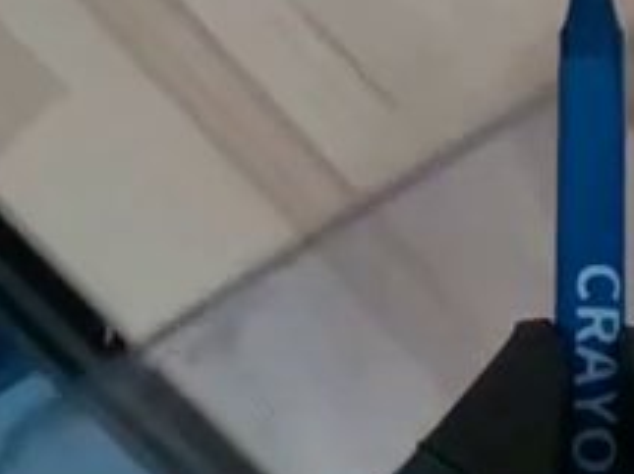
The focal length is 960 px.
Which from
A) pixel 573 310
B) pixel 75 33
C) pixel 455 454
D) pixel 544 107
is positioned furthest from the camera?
pixel 75 33

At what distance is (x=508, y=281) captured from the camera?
0.299 meters

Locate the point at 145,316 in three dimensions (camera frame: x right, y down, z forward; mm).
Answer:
(-55, 26, 338)

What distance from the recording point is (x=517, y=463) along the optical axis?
68 millimetres

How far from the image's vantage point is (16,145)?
33.2 cm

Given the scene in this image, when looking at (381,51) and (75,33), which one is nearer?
(381,51)

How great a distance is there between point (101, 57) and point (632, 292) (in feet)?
0.596

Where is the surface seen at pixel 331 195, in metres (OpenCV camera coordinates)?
(0.006, -0.013, 0.308)

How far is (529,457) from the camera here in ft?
0.227

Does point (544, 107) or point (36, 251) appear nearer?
point (544, 107)

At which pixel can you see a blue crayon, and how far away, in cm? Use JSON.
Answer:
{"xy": [588, 136], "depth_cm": 10.1}

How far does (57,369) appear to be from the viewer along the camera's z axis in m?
0.349

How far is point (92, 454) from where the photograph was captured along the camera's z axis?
358mm

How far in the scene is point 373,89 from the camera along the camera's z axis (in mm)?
294

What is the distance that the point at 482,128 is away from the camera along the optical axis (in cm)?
28.8

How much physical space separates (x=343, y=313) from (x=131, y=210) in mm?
76

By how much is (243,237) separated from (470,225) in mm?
74

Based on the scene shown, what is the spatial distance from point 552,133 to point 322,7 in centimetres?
7.9
